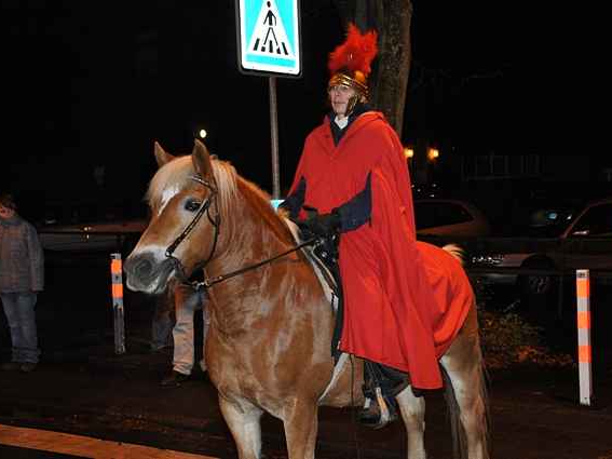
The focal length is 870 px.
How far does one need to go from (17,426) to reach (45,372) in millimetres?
2303

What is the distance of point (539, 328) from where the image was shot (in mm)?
10680

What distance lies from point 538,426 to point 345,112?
12.0 ft

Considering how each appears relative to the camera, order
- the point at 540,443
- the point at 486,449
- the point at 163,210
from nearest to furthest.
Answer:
the point at 163,210 < the point at 486,449 < the point at 540,443

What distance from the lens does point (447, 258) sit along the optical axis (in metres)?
5.80

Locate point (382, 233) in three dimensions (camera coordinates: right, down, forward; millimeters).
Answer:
(433, 24, 4887)

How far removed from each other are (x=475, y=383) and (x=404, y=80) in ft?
17.6

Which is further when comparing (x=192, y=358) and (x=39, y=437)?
(x=192, y=358)

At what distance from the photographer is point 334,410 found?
7.95m

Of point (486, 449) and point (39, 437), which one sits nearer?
point (486, 449)

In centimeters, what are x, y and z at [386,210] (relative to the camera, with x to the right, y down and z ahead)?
(45, -11, 484)

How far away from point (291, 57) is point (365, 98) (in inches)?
118

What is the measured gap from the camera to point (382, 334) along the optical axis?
4837 millimetres

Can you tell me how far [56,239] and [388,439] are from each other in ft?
67.4

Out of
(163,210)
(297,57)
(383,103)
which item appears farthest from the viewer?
(383,103)

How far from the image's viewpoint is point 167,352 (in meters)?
11.1

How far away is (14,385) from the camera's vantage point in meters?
9.73

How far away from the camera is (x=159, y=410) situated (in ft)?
27.2

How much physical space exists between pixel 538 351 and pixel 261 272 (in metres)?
6.22

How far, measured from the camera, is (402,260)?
194 inches

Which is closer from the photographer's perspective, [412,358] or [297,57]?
[412,358]

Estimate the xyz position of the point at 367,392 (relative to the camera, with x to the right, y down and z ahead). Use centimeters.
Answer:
(36, 97, 513)

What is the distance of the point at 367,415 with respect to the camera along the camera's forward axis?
5.39m
